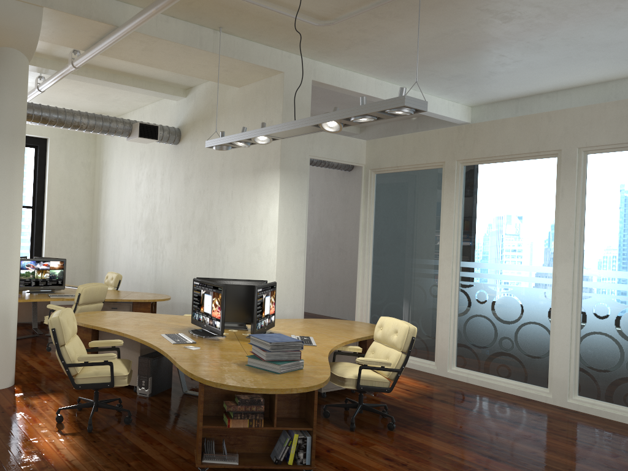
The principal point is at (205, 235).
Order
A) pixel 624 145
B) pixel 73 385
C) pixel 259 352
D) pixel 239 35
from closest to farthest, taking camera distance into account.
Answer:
1. pixel 259 352
2. pixel 73 385
3. pixel 624 145
4. pixel 239 35

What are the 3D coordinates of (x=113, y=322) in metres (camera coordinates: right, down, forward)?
(-1.04, 0.99, 6.18)

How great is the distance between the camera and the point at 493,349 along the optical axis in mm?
6925

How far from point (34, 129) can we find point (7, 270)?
24.6 feet

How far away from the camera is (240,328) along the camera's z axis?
238 inches

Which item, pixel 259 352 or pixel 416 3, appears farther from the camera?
pixel 416 3

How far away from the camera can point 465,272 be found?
7.28m

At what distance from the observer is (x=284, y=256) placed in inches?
306

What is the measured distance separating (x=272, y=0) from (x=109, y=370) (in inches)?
171

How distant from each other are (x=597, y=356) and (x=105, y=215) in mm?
9717

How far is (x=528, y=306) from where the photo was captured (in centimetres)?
660

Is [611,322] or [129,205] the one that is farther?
[129,205]

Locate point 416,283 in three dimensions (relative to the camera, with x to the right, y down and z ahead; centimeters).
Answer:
(306, 69, 791)

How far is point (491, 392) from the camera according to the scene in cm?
667

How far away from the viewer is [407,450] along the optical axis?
4.65 metres

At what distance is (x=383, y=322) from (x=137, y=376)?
2666 millimetres

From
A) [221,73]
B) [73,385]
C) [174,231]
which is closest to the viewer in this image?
[73,385]

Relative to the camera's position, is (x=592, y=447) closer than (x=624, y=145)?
Yes

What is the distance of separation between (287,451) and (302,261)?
416 cm

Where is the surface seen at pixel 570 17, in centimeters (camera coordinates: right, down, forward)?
(417, -249, 621)

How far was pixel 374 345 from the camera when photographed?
5.60 metres

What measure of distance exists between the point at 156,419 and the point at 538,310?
4725mm

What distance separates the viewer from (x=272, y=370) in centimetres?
415
